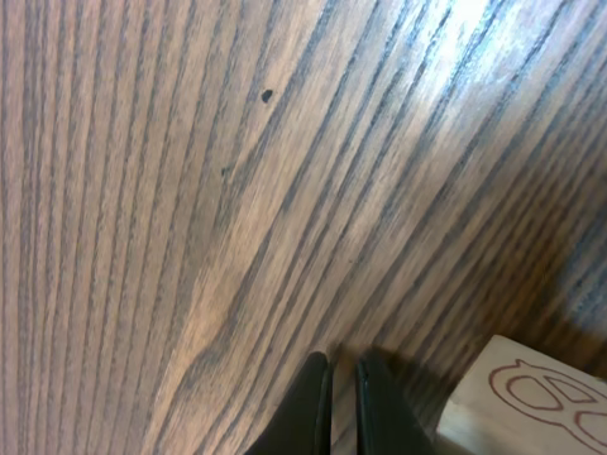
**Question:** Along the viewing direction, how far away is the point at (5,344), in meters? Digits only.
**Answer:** 0.17

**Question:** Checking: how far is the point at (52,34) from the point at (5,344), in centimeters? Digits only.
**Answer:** 12

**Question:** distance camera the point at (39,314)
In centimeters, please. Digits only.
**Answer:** 16

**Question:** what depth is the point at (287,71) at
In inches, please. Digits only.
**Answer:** 4

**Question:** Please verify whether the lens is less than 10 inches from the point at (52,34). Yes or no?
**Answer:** Yes.

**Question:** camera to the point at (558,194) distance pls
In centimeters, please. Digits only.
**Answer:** 7

